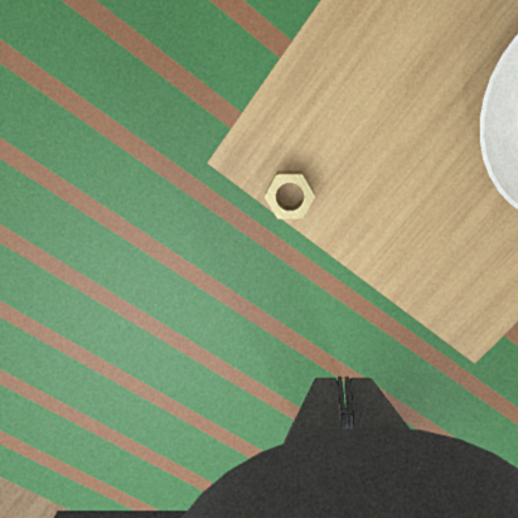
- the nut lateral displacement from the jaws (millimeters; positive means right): -24
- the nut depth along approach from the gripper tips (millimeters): 271
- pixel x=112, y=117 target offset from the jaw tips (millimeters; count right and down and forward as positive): (-148, -51, 279)
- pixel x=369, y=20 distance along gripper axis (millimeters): 283
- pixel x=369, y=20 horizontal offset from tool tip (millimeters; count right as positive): 32
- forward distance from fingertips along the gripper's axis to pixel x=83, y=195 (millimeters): 279
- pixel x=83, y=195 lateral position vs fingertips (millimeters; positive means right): -177
